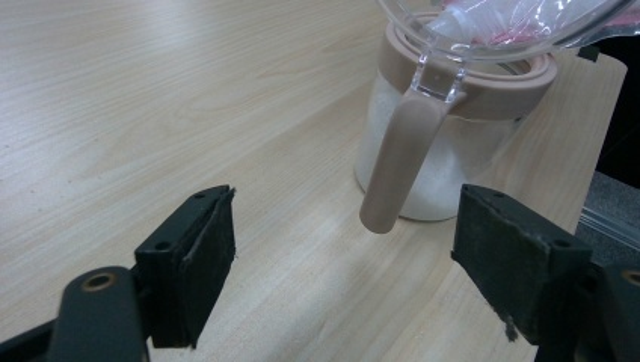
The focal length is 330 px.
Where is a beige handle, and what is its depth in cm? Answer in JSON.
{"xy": [420, 110], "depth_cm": 12.2}
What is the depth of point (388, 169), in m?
0.14
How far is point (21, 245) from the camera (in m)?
0.16
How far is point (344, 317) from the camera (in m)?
0.15
